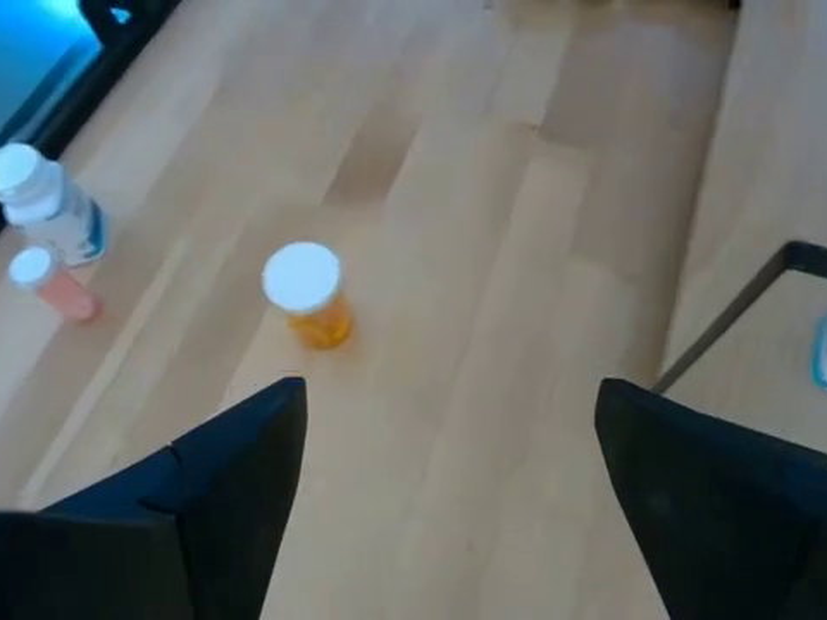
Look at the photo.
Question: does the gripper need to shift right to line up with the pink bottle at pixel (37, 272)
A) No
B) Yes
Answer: A) No

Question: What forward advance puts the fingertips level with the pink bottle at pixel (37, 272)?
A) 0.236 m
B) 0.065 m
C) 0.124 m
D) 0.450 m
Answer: A) 0.236 m

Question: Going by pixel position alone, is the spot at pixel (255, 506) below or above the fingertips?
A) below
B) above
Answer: A) below

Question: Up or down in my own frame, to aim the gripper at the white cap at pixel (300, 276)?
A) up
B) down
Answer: B) down

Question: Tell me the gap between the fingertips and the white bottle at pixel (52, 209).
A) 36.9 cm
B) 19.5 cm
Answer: A) 36.9 cm

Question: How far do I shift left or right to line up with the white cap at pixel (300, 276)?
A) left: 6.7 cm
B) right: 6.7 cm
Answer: A) left: 6.7 cm

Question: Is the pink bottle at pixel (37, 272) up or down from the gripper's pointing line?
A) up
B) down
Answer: B) down

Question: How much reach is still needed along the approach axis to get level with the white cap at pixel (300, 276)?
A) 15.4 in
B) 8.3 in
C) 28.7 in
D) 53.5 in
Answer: B) 8.3 in

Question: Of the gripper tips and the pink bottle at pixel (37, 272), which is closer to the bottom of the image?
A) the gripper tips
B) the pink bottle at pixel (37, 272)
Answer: A) the gripper tips

